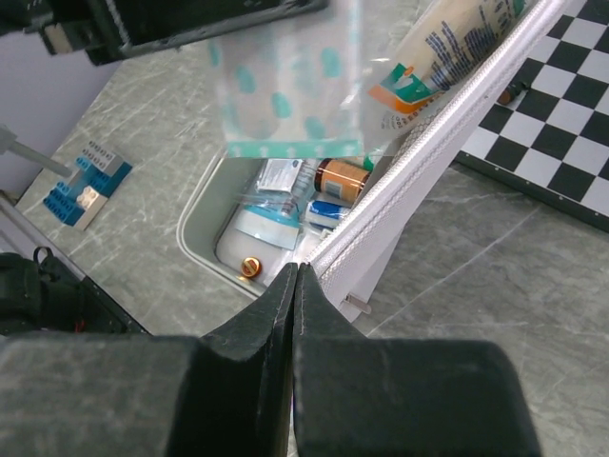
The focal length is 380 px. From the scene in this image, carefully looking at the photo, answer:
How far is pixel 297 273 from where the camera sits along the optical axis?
5.16 inches

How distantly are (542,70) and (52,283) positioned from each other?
2.249 ft

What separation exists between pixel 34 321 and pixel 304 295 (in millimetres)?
495

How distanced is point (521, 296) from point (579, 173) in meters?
0.146

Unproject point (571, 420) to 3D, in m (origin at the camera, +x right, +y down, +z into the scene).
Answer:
(0.248, 0.185, 0.353)

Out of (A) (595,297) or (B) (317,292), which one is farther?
(A) (595,297)

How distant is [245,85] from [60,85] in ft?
2.209

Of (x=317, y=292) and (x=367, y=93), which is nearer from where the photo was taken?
(x=317, y=292)

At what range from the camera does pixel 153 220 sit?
0.557 meters

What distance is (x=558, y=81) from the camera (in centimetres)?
43.1

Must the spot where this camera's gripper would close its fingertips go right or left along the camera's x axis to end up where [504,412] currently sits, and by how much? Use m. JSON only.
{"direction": "right", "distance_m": 0.021}

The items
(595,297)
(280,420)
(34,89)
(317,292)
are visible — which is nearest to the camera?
(280,420)

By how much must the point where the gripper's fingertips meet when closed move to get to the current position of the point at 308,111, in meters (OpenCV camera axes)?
(0.004, -0.069, 0.017)

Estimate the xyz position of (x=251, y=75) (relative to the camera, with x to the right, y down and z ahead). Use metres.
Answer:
(-0.026, -0.065, 0.160)

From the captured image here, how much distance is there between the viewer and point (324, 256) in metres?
0.145

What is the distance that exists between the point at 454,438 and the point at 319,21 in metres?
0.152

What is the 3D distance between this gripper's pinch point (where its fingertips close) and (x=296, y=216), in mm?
317

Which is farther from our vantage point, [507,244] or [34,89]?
[34,89]

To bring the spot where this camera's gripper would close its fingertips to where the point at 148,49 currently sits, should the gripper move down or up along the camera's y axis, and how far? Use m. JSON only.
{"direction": "up", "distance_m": 0.087}

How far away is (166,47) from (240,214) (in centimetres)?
36.4

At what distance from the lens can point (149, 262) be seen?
1.764ft

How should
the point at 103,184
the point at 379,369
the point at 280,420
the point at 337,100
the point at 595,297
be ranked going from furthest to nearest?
the point at 103,184 → the point at 595,297 → the point at 337,100 → the point at 280,420 → the point at 379,369

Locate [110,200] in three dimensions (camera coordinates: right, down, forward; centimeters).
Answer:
(-32.0, -4.2, 59.3)

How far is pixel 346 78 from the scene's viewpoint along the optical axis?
0.158 m

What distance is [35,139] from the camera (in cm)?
66.5

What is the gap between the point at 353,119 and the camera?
0.170 m

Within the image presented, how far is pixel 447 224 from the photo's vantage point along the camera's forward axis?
1.440ft
